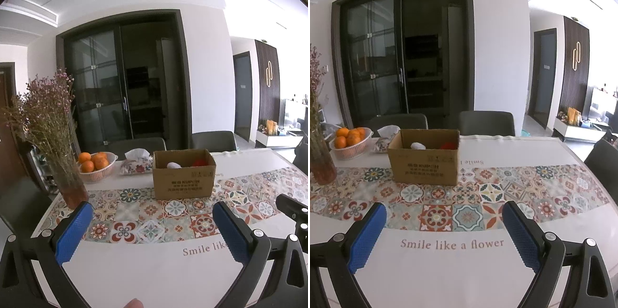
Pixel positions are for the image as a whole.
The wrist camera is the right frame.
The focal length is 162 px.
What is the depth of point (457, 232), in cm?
41.4
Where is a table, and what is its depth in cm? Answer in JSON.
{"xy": [441, 279], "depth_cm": 30.0}
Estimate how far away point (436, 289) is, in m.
0.279
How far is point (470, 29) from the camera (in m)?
1.156
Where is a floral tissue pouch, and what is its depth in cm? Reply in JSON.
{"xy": [384, 141], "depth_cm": 75.4}
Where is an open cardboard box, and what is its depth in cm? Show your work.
Position in the image: (424, 166)
Opposite edges: (387, 154), (458, 157)
Size in pixels = √((458 - 387)² + (157 - 154)²) = 71 px
Real size ≈ 23.2 cm
Depth = focal length × real size / size in pixels = 162 × 23.2 / 71 = 52.9 cm
